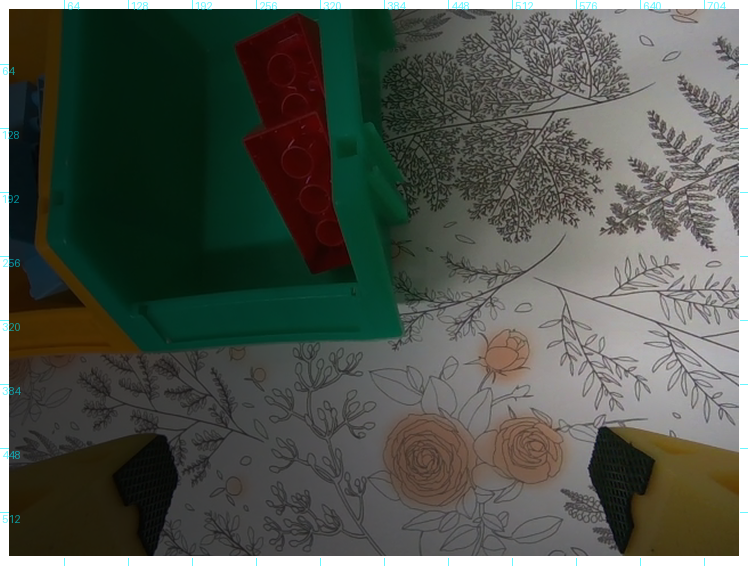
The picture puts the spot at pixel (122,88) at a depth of 188 mm.
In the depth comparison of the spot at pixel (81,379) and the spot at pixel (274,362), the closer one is the spot at pixel (274,362).
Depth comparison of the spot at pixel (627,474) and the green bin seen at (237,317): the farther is the green bin seen at (237,317).
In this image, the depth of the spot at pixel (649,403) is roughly 169 mm.
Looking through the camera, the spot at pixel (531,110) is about 197 mm away.
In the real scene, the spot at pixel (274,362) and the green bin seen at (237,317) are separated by 47 mm, point to point.
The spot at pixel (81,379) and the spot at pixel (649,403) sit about 284 mm from each other.
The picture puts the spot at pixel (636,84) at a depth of 185 mm.
